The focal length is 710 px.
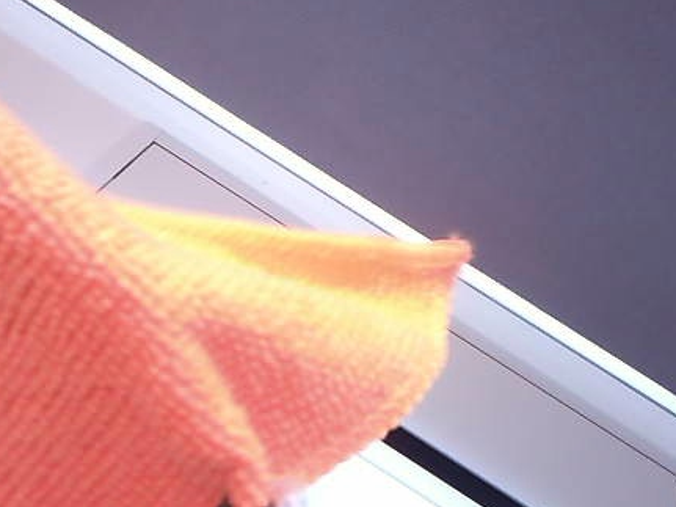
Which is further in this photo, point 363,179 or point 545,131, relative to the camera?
point 363,179

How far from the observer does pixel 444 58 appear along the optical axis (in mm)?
358

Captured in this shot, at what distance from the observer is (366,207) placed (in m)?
0.440

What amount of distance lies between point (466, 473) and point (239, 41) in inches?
10.30

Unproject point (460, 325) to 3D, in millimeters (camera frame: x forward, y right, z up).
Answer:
(431, 73, -43)

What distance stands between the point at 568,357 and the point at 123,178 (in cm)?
29.1

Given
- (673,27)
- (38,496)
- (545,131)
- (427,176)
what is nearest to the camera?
(38,496)

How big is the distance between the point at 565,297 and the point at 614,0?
0.585 ft

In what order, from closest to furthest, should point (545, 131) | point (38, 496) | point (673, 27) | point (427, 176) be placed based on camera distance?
point (38, 496) < point (673, 27) < point (545, 131) < point (427, 176)

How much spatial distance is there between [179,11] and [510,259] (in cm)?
23.8

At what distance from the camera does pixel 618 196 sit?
0.373 m

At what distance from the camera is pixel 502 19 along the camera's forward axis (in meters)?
0.336

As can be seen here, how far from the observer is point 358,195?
0.436 meters

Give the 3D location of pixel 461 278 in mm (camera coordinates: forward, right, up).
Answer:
(451, 78, -16)

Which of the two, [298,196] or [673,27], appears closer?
[673,27]

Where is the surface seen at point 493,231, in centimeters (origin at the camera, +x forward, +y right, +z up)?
(41.5, 9.0, 1.3)

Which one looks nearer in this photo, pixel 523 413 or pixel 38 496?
pixel 38 496

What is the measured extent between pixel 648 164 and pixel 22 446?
0.328 metres

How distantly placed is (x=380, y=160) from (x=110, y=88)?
17.2 cm

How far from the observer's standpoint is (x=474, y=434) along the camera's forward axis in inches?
15.28

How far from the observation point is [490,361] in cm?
42.5

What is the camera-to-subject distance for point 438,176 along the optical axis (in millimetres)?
404

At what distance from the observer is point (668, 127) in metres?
0.341
